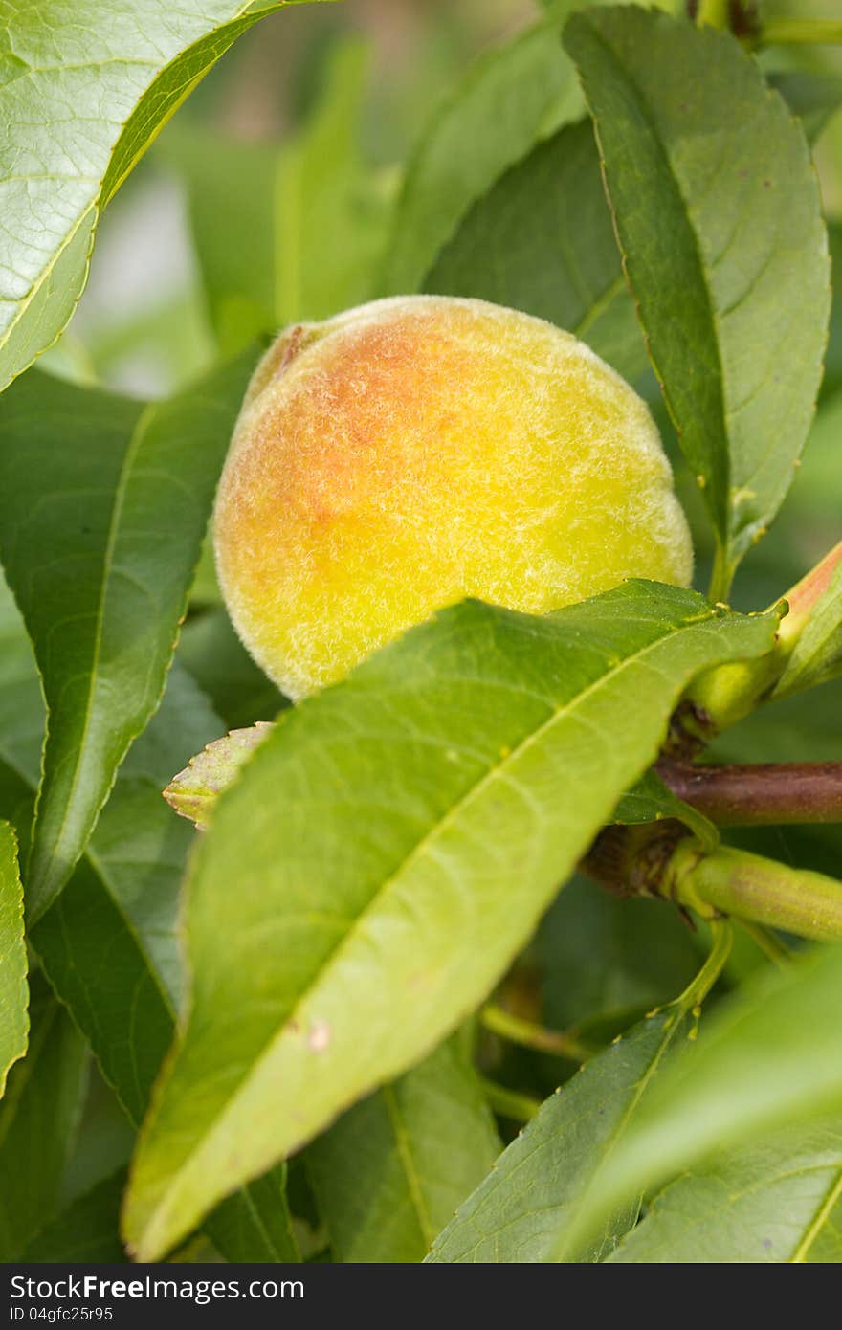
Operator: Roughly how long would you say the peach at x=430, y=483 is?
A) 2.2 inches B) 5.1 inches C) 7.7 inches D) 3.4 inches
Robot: A
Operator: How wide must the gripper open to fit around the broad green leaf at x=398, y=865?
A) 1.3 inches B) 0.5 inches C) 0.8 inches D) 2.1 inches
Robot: A
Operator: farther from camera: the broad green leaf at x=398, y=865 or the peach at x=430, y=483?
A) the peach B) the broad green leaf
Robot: A
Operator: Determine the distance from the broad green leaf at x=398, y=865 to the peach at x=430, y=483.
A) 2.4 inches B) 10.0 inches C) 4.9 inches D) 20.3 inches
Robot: A
